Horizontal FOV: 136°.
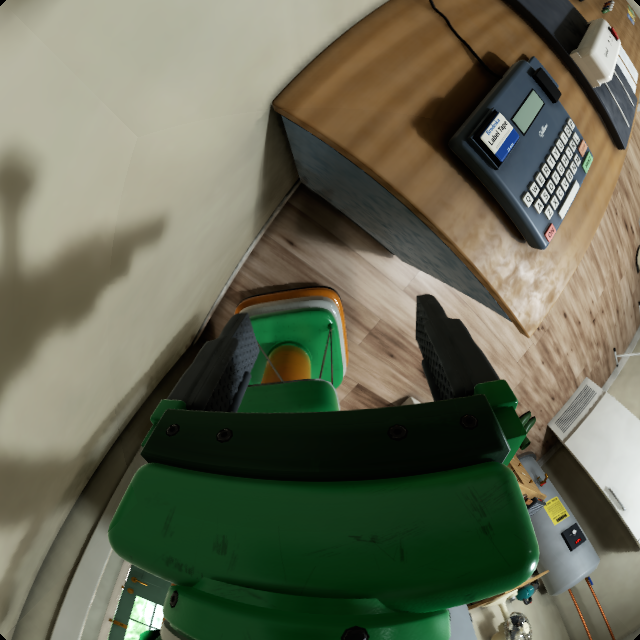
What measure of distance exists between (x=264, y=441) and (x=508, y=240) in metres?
0.47

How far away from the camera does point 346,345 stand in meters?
1.23

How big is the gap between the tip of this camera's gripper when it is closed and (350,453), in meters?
0.10

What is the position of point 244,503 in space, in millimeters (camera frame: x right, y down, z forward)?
(-15, 37, 45)

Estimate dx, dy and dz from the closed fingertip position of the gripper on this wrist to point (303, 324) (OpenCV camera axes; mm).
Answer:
(-69, 14, 854)

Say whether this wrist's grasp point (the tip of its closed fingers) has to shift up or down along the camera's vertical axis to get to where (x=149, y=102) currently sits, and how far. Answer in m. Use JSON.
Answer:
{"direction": "up", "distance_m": 0.159}

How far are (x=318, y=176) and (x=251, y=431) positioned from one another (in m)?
0.71

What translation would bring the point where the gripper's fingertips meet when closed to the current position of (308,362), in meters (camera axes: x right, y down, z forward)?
(-0.049, 0.153, 0.828)

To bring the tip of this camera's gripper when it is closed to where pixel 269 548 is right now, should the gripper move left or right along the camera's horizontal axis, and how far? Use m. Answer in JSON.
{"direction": "left", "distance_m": 0.016}

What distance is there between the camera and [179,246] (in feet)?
1.26

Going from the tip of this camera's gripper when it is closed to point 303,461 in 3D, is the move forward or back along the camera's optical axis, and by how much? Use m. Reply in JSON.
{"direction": "back", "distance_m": 0.100}

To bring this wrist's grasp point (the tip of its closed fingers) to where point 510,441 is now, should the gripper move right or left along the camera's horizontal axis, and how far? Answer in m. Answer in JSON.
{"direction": "right", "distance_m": 0.045}

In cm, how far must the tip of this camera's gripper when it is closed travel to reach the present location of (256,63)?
27.9

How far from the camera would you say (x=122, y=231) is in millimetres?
207

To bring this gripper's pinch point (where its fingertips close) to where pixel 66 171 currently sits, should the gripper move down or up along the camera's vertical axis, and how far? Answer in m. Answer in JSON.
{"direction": "up", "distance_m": 0.096}

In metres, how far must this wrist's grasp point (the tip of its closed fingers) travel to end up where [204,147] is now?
0.26

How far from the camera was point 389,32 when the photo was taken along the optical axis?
23.6 cm

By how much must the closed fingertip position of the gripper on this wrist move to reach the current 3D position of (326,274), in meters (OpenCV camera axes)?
(0.023, -0.215, 1.091)

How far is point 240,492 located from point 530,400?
2.39 metres

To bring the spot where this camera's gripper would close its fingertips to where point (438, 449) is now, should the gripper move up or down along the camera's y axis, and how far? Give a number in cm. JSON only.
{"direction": "down", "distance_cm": 2.5}
